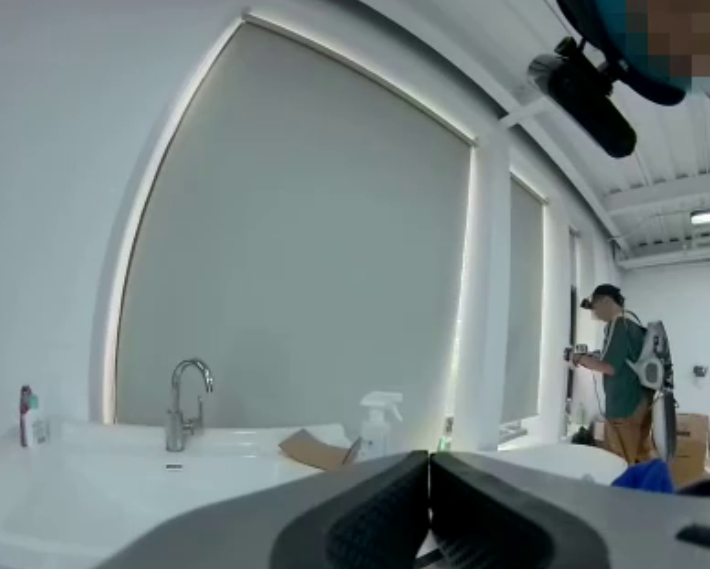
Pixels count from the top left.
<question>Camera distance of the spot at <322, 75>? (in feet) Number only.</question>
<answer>4.3</answer>
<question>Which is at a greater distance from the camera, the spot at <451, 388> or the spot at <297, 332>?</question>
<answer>spot at <451, 388></answer>
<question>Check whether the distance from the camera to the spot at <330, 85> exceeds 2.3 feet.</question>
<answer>yes</answer>
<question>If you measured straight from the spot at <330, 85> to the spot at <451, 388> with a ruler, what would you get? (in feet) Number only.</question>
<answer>5.7</answer>
